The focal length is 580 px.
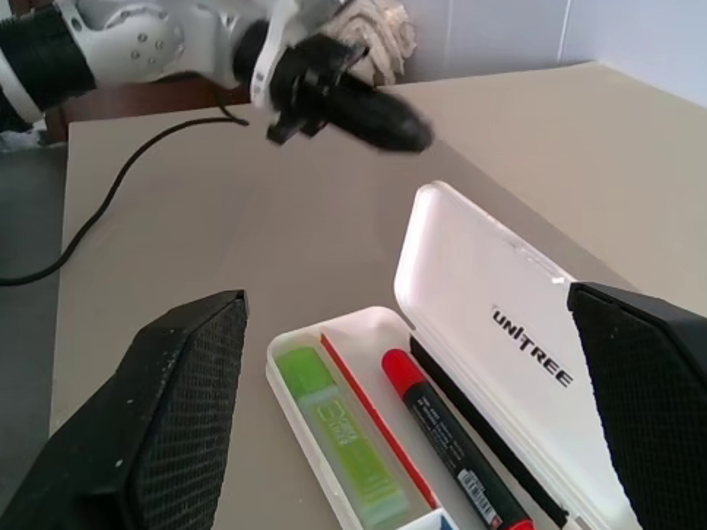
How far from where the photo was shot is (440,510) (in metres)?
0.269

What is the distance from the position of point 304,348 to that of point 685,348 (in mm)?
290

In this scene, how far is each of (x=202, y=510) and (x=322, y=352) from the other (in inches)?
11.23

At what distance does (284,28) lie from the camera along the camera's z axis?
1.166 ft

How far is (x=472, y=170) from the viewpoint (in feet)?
2.007

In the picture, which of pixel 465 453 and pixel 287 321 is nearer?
pixel 465 453

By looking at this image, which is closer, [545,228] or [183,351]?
[183,351]

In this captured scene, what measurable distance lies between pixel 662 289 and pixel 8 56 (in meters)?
0.480

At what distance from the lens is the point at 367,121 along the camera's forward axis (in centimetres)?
36.9

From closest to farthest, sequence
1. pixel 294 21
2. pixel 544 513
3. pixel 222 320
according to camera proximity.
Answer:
pixel 222 320 < pixel 544 513 < pixel 294 21

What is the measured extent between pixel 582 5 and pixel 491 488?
3.035 ft

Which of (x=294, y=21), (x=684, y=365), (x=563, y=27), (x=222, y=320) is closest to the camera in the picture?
(x=684, y=365)

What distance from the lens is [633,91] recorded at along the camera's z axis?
821 mm

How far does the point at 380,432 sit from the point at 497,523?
7.5cm

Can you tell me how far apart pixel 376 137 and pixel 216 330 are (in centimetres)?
30.1

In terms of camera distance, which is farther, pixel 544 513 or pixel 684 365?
pixel 544 513

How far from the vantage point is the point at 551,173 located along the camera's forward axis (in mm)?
611

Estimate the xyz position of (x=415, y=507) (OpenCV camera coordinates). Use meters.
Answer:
(0.030, 0.116, 0.277)

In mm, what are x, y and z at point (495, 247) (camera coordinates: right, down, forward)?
(74, -9, 299)

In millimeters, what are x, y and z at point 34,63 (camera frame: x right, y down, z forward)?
(-191, -121, 344)

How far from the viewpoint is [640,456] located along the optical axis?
0.256 ft

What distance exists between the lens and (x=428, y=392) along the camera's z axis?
32.6cm

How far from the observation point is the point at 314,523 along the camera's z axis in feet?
0.927
